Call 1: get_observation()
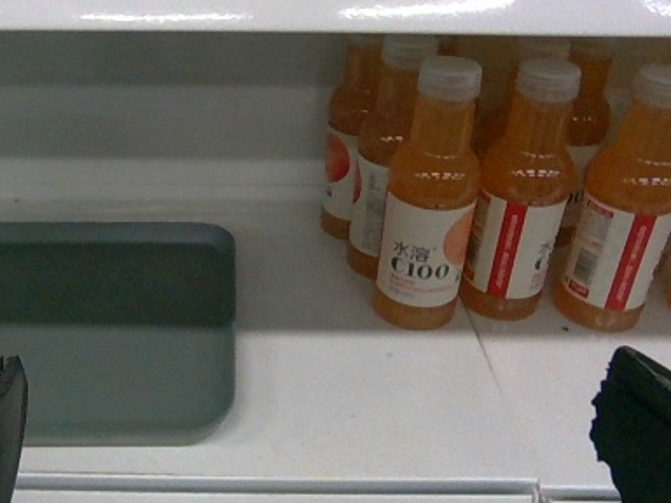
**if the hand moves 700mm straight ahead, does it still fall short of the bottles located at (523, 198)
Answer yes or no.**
No

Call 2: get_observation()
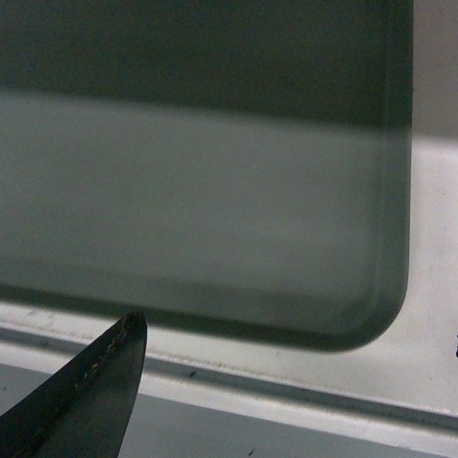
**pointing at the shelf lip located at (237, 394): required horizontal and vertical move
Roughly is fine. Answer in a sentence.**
Centering the claw on the shelf lip located at (237, 394) means moving it 21mm to the left and 68mm down.

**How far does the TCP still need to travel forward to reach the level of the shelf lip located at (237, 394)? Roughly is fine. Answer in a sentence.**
Measured along the approach axis, the fingertips are short of the shelf lip located at (237, 394) by 29mm.

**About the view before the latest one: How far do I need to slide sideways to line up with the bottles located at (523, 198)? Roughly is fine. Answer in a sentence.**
The side offset from the fingertips to the bottles located at (523, 198) works out to 181mm to the right.

